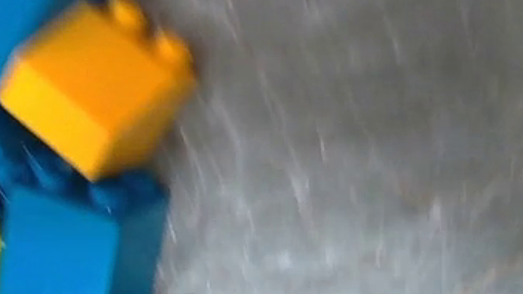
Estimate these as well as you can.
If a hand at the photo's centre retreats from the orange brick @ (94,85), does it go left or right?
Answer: right
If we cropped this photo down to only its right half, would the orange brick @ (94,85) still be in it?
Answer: no
